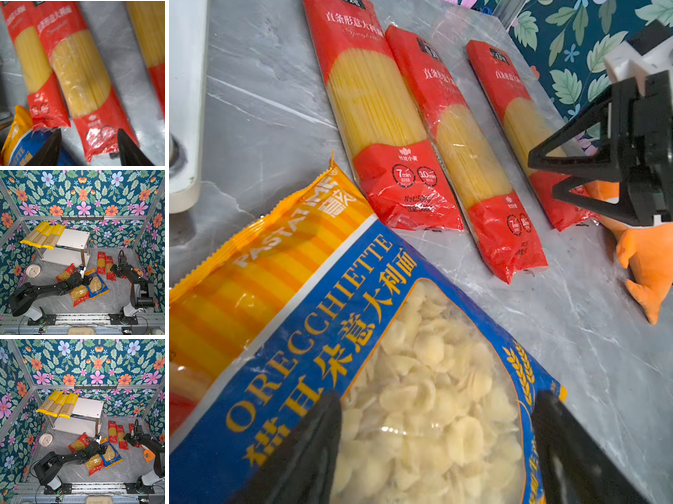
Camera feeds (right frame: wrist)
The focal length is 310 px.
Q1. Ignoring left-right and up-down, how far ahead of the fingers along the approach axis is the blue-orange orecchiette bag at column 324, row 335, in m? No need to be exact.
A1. Around 0.05 m forward.

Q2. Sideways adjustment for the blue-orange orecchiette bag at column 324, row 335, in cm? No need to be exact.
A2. Should be 6 cm left.

